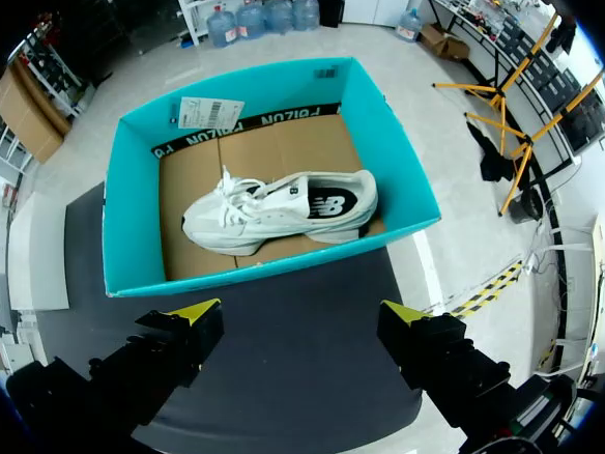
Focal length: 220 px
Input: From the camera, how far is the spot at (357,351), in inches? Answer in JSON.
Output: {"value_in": 12.3}
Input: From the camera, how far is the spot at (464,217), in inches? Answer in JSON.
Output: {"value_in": 46.5}
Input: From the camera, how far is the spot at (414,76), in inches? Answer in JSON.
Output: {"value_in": 58.8}
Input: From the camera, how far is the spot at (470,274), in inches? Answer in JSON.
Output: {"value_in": 43.1}
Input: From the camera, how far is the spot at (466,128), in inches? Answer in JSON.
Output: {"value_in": 53.7}
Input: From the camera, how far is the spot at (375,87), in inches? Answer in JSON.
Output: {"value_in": 9.8}
